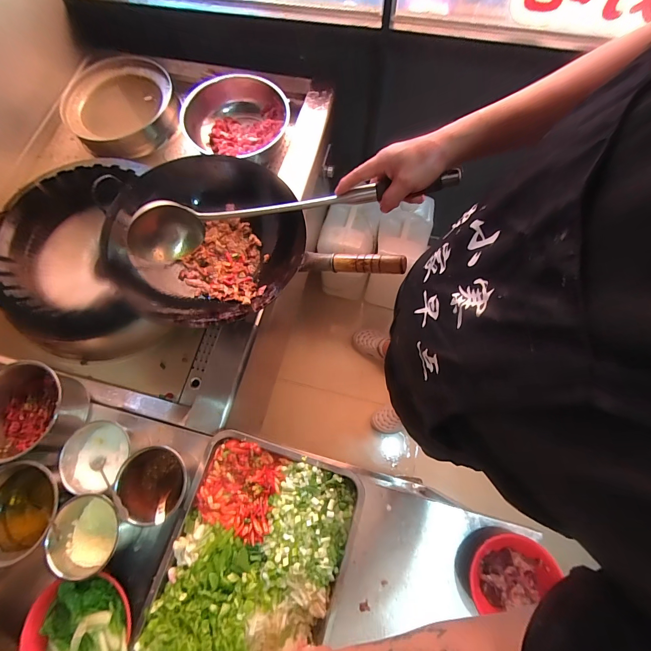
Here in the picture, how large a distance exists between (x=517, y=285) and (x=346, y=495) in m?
0.462

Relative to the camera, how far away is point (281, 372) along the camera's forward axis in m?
1.364

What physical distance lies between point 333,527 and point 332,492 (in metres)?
0.051

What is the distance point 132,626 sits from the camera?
20.16 inches

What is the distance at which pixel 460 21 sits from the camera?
30.84 inches

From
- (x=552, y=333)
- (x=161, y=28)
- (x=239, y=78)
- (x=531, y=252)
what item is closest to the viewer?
(x=552, y=333)

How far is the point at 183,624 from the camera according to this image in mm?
479

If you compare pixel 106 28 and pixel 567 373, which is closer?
pixel 567 373

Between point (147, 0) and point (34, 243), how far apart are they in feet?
2.479

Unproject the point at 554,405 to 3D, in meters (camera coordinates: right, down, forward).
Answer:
(0.134, 0.047, 0.191)

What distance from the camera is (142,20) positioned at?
983 mm

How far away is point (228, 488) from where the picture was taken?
57.2 cm

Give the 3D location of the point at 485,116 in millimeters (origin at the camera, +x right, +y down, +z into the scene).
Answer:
(198, -258, 402)

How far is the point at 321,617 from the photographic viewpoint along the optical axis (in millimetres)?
502

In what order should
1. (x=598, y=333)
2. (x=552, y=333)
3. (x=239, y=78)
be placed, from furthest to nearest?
(x=239, y=78) → (x=552, y=333) → (x=598, y=333)

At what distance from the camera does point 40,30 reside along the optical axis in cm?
101.1

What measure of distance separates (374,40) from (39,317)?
1.002 m

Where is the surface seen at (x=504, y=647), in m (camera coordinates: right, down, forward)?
(0.155, 0.279, 0.282)

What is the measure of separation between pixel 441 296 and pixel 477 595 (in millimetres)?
513

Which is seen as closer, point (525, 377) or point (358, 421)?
point (525, 377)

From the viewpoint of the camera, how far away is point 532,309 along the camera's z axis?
21.4 centimetres

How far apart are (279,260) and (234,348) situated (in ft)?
0.731

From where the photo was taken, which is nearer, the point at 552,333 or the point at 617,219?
the point at 617,219
